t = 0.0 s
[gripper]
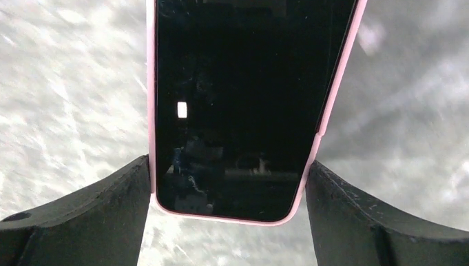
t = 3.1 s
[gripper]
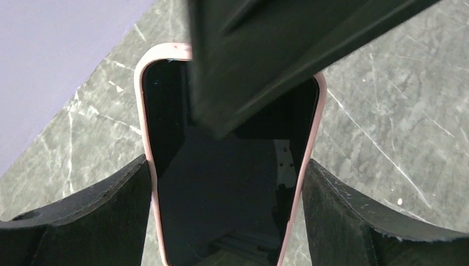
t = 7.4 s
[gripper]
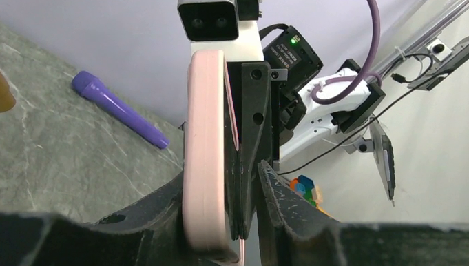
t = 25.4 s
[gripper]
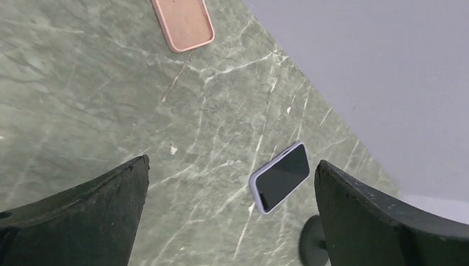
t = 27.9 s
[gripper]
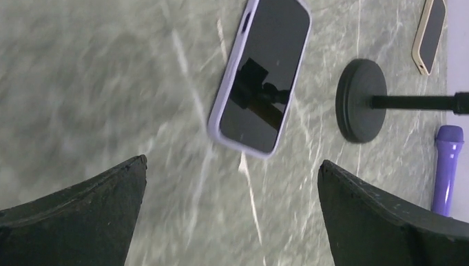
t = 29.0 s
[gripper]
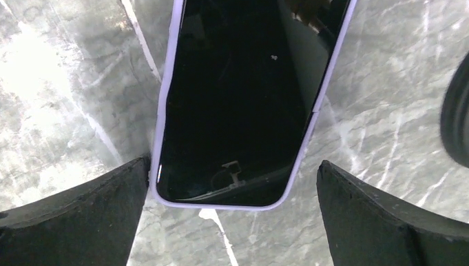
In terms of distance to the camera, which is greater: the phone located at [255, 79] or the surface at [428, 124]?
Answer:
surface at [428, 124]
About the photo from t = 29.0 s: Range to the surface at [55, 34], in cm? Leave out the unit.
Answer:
12.1
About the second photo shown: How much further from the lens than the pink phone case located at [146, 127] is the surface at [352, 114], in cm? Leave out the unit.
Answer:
27.2
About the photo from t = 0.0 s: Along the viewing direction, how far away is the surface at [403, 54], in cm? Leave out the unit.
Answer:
11.8
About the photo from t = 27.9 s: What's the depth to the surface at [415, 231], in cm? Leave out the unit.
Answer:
6.4
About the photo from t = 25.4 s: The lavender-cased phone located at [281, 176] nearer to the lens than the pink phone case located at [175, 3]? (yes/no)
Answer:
No
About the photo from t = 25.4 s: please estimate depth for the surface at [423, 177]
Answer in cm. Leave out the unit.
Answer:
80.2
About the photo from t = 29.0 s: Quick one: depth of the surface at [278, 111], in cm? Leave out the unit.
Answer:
14.9
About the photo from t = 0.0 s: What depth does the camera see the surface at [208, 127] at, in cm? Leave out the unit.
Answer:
12.6
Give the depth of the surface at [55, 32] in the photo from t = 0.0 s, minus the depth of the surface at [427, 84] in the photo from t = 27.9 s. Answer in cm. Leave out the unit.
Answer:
-41.7
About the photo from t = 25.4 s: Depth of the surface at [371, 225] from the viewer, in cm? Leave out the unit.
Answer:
8.2
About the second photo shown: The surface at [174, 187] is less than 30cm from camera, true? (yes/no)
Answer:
Yes
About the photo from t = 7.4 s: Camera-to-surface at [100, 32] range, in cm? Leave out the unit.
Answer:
67.0
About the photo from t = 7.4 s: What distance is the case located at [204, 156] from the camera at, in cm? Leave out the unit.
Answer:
8.9
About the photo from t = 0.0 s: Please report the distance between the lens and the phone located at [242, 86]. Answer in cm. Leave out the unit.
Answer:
11.7
